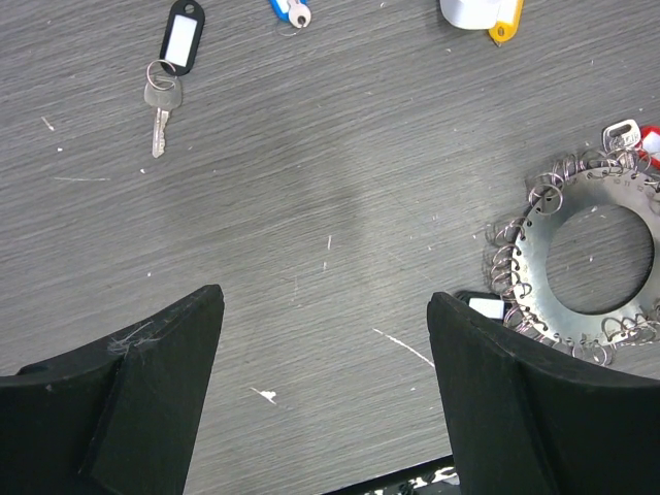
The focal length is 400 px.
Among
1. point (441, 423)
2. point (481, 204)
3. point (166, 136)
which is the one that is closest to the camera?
point (166, 136)

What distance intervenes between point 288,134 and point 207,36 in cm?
8.1

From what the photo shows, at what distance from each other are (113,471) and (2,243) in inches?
10.98

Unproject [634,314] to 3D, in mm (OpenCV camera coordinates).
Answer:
(241, 51, 315)

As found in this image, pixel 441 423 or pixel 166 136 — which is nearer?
pixel 166 136

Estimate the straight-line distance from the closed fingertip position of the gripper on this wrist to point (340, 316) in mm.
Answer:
157

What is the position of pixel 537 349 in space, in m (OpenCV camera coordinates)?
(0.047, 0.022, 0.090)

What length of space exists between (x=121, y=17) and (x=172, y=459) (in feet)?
0.89

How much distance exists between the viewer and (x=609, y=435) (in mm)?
56

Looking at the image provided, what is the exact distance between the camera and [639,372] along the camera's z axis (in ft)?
1.07

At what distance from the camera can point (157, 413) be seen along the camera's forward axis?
0.310ft

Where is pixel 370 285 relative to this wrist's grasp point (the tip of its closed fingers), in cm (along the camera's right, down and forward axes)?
(3.2, 0.9, 15.0)

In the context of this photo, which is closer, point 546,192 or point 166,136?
point 166,136

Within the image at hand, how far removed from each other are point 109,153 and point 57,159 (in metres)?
0.04

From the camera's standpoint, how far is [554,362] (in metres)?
0.08

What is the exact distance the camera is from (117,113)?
26.8cm

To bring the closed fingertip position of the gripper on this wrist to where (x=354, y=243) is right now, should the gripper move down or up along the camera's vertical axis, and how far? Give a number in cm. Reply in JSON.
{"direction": "up", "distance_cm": 2.1}

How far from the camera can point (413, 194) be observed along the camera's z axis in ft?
0.95

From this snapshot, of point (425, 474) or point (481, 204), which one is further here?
point (425, 474)

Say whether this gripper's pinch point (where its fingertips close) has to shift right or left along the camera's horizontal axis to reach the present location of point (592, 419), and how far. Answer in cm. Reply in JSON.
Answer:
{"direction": "right", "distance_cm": 4.0}

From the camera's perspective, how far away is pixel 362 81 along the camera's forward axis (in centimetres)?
27.3

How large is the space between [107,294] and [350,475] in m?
0.24

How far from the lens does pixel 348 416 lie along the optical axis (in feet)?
1.04

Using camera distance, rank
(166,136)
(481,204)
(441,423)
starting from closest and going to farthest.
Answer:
1. (166,136)
2. (481,204)
3. (441,423)

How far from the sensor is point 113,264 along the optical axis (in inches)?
11.26

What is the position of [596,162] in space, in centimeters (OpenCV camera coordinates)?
(19.4, -6.4, 29.1)

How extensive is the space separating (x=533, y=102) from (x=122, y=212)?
0.30 m
